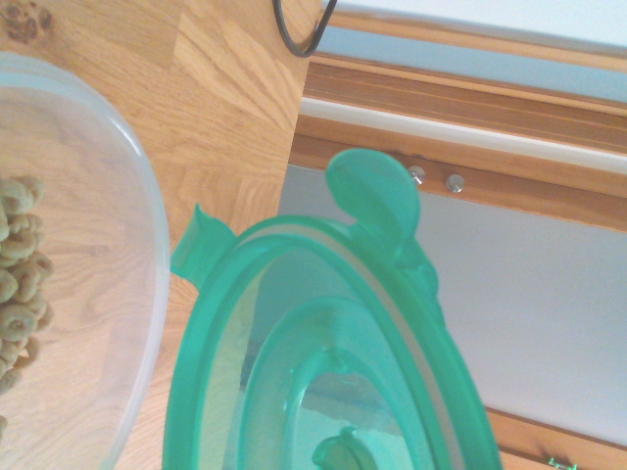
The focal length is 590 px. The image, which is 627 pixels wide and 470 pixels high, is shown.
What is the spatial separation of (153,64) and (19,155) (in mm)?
101

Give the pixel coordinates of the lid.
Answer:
(323, 343)

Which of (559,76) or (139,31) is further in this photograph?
(559,76)

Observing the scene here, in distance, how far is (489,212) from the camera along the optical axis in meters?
2.091

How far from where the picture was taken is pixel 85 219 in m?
0.301

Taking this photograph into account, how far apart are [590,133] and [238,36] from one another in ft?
5.157

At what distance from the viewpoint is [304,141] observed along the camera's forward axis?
206.3 centimetres

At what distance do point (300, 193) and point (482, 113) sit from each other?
2.178 feet

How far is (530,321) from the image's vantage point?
6.854 feet

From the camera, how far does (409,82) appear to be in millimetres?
1718

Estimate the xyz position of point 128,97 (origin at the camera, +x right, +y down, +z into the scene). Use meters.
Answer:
(-0.097, -0.069, 0.309)

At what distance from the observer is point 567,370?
2075mm

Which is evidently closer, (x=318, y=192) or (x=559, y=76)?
(x=559, y=76)

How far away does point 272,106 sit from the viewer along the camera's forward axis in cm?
50.4

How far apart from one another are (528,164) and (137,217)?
189.3 centimetres

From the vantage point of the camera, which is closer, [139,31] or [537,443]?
[139,31]

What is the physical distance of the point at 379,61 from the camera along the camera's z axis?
64.59 inches

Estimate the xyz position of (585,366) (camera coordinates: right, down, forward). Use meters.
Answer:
(0.928, 0.471, 2.062)
